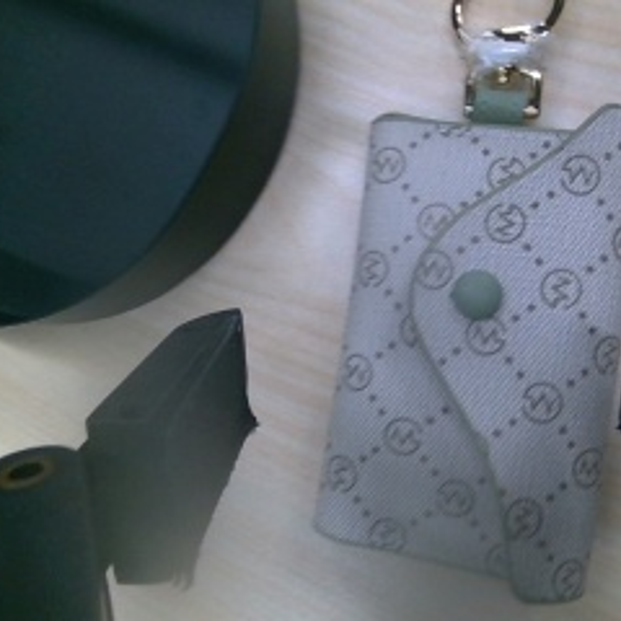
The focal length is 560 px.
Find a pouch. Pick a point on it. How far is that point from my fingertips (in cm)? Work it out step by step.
Where the fingertips would meet: pixel (429, 342), depth ≈ 11.2 cm
Pouch: pixel (485, 376), depth ≈ 11.8 cm
Ahead = object depth − fingertip depth = 11.8 − 11.2 = 0.6 cm
Right of the fingertips ≈ 1.2 cm
Down from the fingertips ≈ 0.7 cm
Straight-line distance = √(ahead² + right² + down²) = √(0.6² + 1.2² + 0.7²) = 1.5 cm
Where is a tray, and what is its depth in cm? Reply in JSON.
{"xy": [32, 156], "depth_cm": 16.5}
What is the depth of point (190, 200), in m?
0.127
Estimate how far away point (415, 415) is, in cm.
12.6
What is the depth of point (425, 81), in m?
0.148
